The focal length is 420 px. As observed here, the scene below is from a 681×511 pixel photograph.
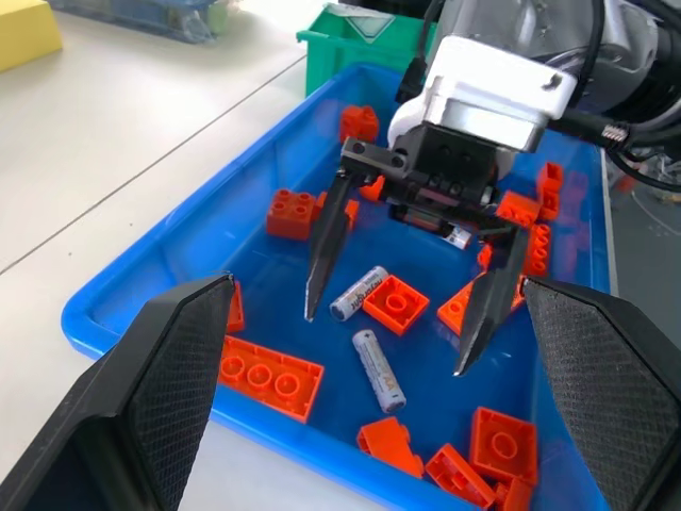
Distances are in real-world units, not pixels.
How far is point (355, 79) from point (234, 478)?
0.33 metres

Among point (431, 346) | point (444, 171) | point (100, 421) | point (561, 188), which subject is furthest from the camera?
point (561, 188)

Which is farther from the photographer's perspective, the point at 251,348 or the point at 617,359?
the point at 251,348

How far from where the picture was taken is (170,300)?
3.05 inches

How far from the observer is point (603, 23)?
187mm

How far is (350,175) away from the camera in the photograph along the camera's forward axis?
0.21 m

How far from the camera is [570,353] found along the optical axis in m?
0.08

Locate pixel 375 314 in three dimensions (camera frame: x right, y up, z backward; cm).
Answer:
(2.1, -3.1, -24.7)

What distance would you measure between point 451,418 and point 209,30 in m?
0.51

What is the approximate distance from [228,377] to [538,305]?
14.9 cm

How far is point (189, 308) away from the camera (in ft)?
0.25

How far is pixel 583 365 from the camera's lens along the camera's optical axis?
7.9cm

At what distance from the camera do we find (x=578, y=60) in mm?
183

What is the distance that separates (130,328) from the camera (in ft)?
0.23

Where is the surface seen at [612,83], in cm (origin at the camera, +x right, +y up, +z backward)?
(15.0, 9.9, -22.6)

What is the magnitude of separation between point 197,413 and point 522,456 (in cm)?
17.6

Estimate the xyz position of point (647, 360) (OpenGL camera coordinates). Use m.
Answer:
(0.047, -0.015, -0.063)

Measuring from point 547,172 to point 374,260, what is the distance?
7.41 inches

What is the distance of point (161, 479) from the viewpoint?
0.06 metres

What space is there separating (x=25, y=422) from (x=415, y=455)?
0.589 feet

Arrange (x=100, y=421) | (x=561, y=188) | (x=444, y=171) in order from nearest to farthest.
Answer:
(x=100, y=421)
(x=444, y=171)
(x=561, y=188)

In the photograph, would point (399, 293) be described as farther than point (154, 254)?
Yes

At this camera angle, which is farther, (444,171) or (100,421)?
(444,171)
